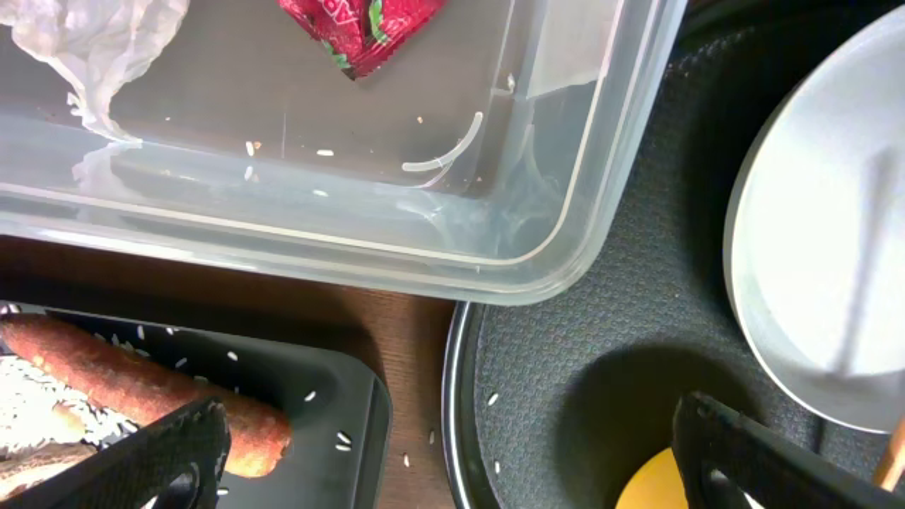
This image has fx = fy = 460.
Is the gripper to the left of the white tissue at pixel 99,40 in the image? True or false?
False
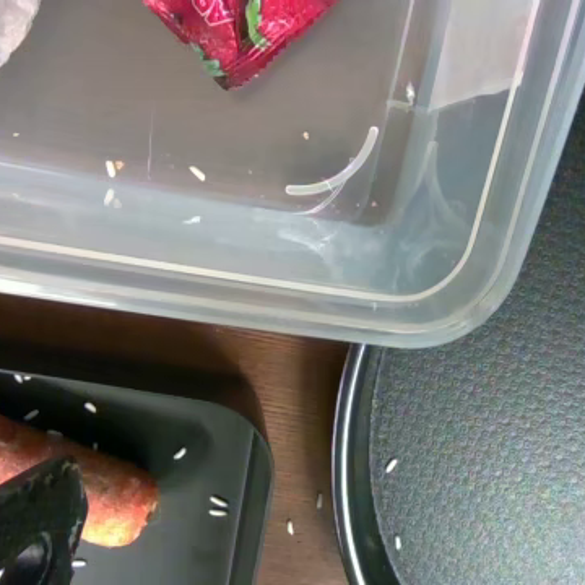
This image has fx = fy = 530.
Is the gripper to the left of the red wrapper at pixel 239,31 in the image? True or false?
False
